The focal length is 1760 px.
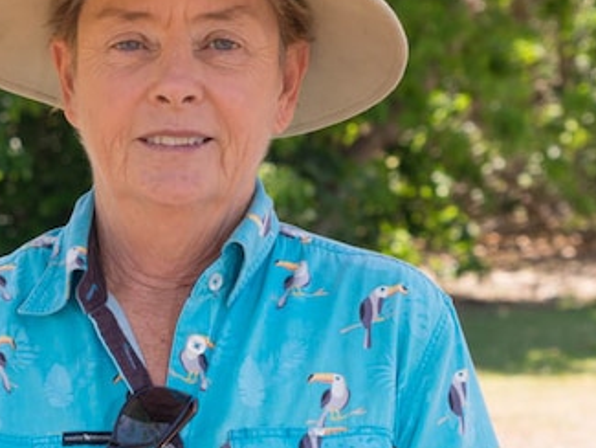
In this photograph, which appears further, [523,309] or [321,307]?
[523,309]

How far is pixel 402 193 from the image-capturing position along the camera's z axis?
1885 centimetres

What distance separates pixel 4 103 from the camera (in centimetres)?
1441

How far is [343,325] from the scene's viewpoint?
2239mm

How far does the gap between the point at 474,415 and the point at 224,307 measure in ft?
1.13

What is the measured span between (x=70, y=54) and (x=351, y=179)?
13.4 m

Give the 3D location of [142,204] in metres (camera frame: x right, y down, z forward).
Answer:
(-0.20, -0.03, 2.32)

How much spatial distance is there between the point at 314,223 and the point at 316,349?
43.6ft

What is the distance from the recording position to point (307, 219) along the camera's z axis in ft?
49.4

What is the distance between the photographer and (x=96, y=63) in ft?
7.73

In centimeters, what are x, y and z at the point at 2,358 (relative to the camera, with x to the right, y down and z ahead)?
(-37, 17, 219)

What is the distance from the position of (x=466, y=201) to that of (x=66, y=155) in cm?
896

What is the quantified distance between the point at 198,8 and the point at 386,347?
0.51 m

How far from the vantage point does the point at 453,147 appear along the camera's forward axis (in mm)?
18003

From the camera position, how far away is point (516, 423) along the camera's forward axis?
10.6m

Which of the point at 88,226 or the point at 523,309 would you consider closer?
the point at 88,226

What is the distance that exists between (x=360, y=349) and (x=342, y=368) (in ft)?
0.12

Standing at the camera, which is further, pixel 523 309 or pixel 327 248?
pixel 523 309

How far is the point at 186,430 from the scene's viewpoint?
2.14 metres

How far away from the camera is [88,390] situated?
219cm

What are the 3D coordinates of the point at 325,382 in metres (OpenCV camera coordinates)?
(0.03, 0.20, 2.20)
